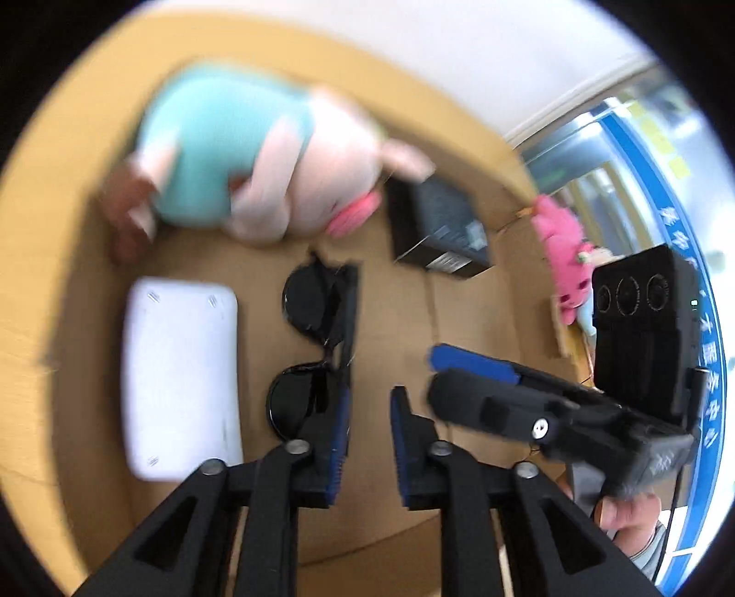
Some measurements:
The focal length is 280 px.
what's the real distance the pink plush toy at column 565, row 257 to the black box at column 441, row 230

Estimated: 0.328m.

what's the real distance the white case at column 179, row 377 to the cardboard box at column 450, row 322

Estimated: 0.242m.

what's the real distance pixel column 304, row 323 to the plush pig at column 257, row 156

Estimated: 0.109m.

